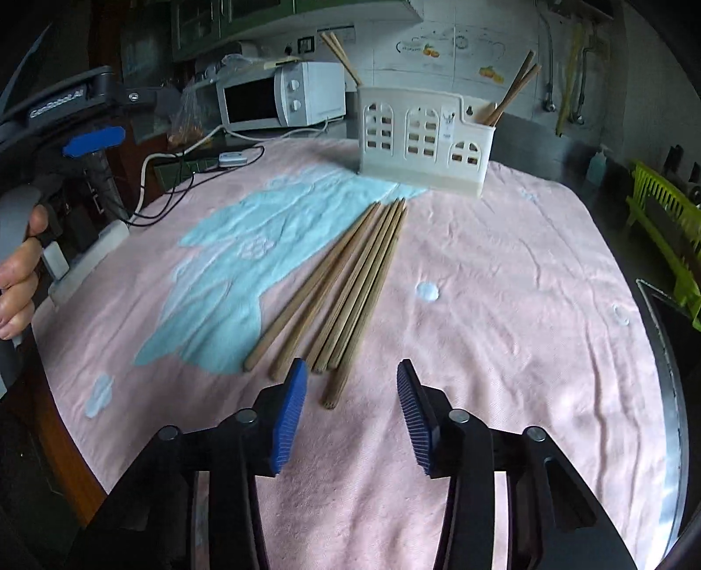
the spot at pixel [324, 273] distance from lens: 22.8cm
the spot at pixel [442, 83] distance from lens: 76.0cm
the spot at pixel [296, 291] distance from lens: 21.5cm
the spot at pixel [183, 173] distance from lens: 88.4cm
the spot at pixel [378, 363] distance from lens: 16.7cm
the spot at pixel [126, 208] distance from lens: 102.0cm
